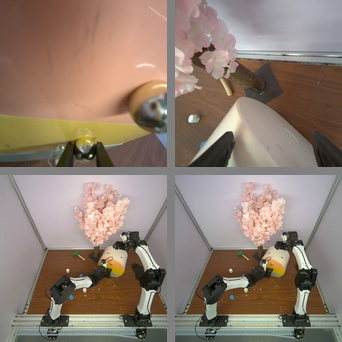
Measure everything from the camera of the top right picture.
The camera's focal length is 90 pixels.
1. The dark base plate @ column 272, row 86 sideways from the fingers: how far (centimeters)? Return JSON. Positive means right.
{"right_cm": 1.4}
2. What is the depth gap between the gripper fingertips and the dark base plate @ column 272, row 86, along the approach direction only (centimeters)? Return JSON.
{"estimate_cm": 26.1}
